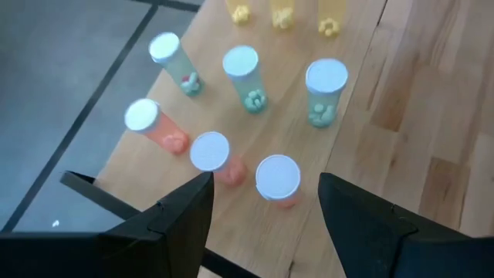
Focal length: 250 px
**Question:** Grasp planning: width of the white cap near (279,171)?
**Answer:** Approx. 2.6 centimetres

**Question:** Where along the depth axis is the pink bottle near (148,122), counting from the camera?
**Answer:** Approx. 17.9 centimetres

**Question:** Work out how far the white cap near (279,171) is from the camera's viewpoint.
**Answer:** Approx. 14.6 centimetres

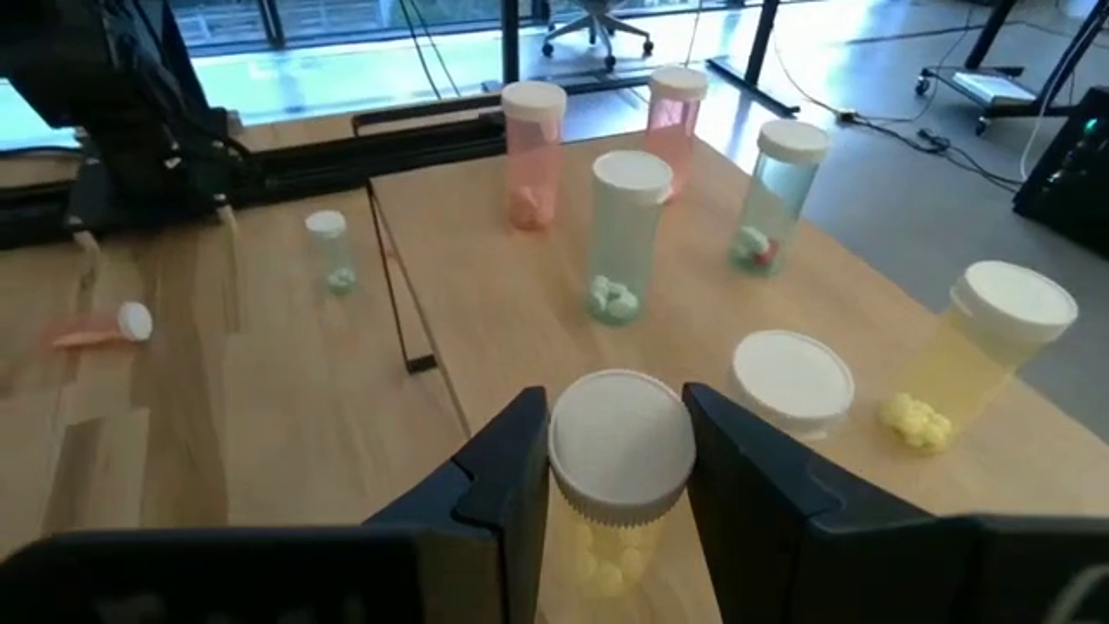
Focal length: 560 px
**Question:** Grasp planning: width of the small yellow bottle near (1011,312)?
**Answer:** Approx. 2.5 centimetres

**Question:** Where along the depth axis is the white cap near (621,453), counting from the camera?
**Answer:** Approx. 8.9 centimetres

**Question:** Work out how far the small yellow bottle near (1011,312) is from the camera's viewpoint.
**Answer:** Approx. 14.4 centimetres

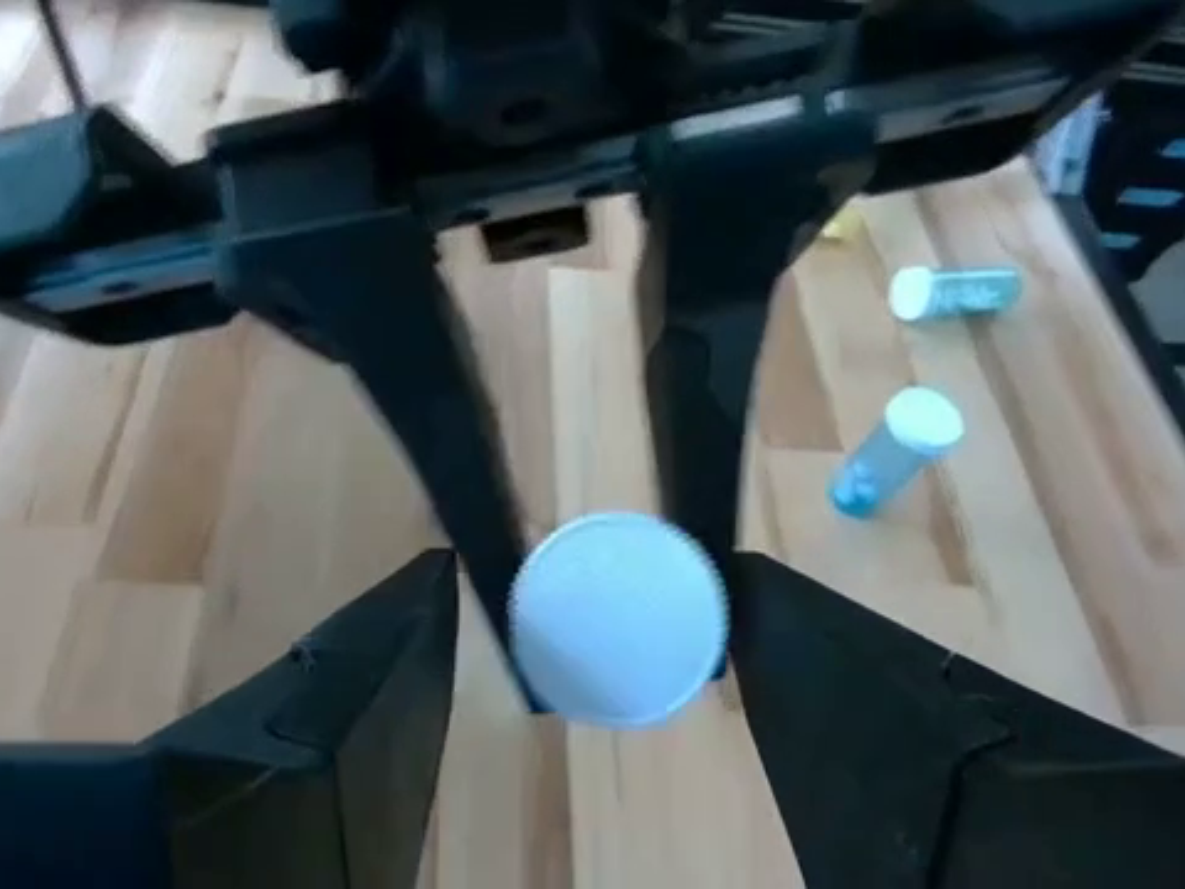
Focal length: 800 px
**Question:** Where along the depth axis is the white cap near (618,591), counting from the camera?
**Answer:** Approx. 10.1 centimetres

